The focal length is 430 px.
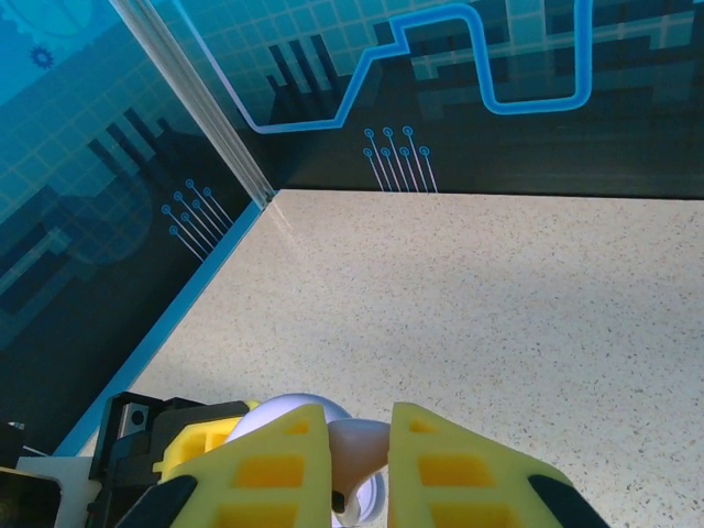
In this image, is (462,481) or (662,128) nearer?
(462,481)

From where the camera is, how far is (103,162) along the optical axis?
0.73 metres

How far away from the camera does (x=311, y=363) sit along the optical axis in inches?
24.28

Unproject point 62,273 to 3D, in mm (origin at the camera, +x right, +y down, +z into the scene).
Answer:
(-475, 8, 696)

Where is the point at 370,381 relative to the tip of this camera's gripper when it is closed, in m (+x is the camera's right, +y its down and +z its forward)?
(0.020, 0.112, 0.469)

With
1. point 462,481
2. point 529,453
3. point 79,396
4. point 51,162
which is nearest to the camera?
point 462,481

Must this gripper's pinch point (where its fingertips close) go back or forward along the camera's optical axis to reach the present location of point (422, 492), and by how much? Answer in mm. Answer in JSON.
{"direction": "back", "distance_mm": 34}

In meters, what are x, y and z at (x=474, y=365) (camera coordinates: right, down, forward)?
(0.147, 0.118, 0.521)

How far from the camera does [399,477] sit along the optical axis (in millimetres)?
63

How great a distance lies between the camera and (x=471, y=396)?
498 millimetres

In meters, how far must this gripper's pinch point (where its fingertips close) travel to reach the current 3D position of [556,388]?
0.45

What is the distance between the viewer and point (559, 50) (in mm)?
494

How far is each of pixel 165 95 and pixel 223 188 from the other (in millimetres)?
214

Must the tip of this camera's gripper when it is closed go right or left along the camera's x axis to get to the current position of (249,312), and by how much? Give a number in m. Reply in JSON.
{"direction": "left", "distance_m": 0.180}

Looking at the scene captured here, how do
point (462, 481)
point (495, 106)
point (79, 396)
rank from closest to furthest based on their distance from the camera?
point (462, 481), point (495, 106), point (79, 396)

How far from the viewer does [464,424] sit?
48.0 cm

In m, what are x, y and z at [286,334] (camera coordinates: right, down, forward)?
(-0.104, 0.104, 0.671)

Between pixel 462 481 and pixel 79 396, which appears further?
pixel 79 396

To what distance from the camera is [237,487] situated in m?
0.06

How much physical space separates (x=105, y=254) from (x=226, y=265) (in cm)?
21.2

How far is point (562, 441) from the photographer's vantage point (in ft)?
1.42

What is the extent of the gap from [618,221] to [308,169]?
1.838ft

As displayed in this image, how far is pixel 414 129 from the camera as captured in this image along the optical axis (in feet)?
2.23

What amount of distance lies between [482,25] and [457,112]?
12.6 centimetres

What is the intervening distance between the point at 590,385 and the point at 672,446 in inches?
3.33

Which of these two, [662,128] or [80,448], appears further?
[80,448]

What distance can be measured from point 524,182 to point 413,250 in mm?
199
